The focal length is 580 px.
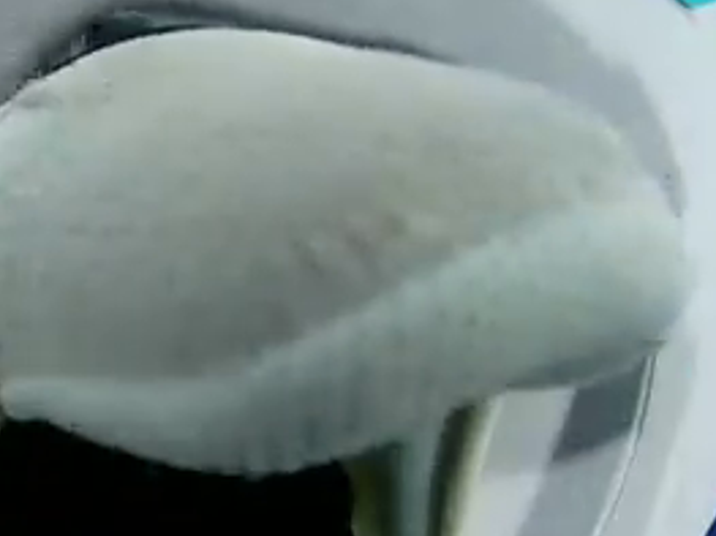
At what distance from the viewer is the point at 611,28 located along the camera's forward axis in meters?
0.316

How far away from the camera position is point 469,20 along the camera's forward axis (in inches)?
8.48

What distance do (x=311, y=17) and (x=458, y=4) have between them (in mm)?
78

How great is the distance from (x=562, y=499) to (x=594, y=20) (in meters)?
0.258

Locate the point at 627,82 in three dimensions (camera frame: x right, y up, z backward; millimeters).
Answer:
(178, 104, -324)

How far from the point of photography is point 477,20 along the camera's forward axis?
0.719ft

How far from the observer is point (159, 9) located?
132 millimetres

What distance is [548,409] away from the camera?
10.09 inches

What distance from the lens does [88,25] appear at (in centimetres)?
12.0

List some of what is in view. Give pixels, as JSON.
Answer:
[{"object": "white shoe", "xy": [322, 240]}]

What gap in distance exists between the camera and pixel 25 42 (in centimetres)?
11.0

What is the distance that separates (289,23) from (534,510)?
0.242m

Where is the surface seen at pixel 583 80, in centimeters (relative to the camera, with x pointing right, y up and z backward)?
(12.6, 9.1, -28.0)

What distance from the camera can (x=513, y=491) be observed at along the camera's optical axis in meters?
0.243
